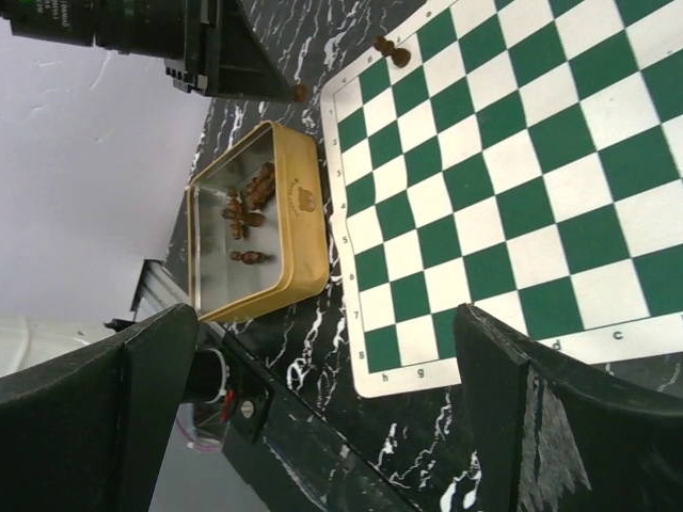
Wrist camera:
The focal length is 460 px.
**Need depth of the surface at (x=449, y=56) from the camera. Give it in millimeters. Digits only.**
396

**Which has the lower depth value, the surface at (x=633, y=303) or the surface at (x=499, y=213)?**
surface at (x=633, y=303)

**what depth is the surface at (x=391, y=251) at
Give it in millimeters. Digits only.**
409

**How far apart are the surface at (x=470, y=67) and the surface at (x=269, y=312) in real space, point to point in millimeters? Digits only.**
320

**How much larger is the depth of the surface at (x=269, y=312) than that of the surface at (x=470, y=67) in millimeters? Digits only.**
141

